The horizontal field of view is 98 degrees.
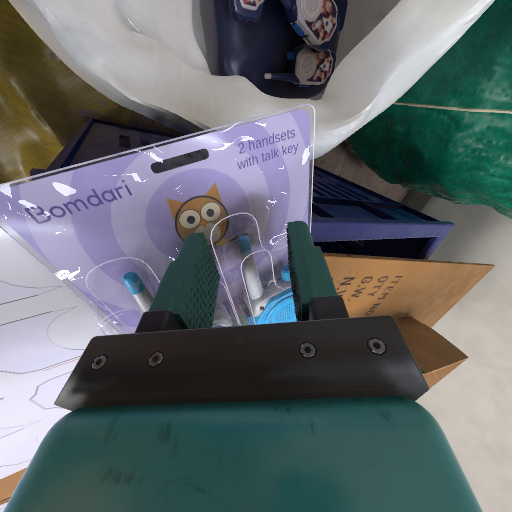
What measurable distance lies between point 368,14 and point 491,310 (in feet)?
3.166

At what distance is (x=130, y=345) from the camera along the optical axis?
0.068 metres

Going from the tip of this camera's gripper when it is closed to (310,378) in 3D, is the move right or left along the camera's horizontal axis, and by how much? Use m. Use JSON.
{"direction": "right", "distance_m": 0.017}

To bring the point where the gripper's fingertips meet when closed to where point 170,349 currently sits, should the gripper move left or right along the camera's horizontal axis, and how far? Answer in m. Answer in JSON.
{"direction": "left", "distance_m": 0.022}

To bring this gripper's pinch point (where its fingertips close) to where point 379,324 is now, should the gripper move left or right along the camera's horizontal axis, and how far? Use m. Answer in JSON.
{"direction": "right", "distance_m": 0.038}

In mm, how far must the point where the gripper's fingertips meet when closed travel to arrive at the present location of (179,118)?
152

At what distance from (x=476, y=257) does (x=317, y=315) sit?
1085mm

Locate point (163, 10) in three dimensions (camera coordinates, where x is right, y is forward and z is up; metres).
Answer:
(-0.092, 0.220, 0.245)

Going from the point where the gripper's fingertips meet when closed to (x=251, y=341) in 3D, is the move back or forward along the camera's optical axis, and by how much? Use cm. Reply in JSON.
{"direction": "back", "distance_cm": 6.8}

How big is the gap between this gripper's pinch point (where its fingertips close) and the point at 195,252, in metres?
0.035

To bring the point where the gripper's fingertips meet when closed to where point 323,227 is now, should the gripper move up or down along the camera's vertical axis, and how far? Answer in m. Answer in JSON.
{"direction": "up", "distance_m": 0.025}

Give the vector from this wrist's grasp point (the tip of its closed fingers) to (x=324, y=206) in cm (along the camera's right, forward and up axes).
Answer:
(9.7, 16.8, 6.5)

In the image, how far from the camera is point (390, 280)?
31.4cm

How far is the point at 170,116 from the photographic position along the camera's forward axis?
0.197 metres

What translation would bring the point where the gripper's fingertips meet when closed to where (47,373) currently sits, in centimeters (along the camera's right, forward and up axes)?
(-13.2, 1.2, -7.9)

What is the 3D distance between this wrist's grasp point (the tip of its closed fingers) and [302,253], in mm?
43

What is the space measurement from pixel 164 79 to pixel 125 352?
0.732 ft

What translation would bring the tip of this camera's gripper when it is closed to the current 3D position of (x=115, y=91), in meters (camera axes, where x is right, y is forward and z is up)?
(-0.107, 0.042, 0.128)

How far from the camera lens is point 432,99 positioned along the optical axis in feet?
1.299

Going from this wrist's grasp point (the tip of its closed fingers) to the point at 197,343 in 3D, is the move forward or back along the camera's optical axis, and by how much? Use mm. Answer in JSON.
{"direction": "back", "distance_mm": 66}
